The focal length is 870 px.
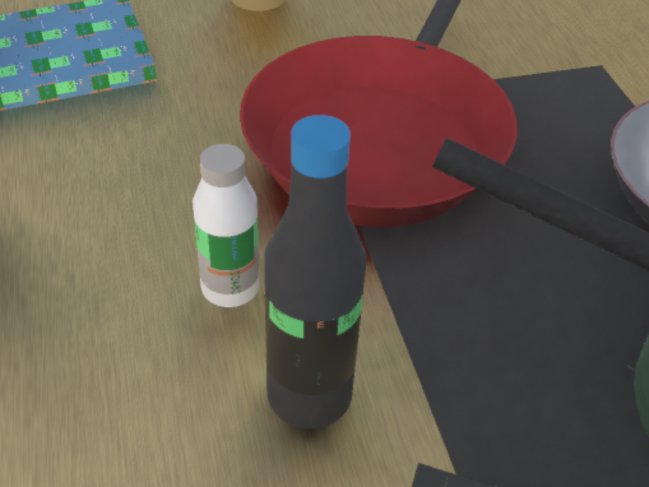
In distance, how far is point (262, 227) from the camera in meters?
0.715

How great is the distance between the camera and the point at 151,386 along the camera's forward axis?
604mm

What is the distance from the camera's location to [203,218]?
23.36 inches

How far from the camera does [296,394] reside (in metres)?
0.559

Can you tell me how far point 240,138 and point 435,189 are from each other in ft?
0.608

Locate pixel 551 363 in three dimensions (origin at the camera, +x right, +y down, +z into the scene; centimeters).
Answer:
(16.3, 8.7, 63.1)

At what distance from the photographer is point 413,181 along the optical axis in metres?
0.754

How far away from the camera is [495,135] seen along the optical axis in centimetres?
76.8

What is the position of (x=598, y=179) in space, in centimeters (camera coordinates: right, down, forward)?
(24.1, -5.7, 77.1)

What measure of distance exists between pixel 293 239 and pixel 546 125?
0.427m

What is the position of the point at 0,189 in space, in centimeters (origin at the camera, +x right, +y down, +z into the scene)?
(-27.9, -4.7, 73.5)

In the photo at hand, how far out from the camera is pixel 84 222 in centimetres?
71.2

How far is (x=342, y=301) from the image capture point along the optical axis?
0.496m

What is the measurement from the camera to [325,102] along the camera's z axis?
82.8 cm
